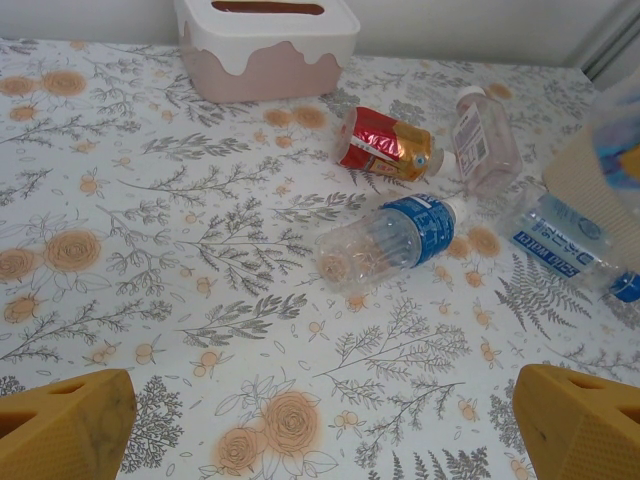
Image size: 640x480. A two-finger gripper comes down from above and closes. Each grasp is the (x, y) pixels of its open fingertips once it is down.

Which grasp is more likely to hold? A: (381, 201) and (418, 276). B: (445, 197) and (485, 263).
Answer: A

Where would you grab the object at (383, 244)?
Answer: [[369, 208], [447, 259]]

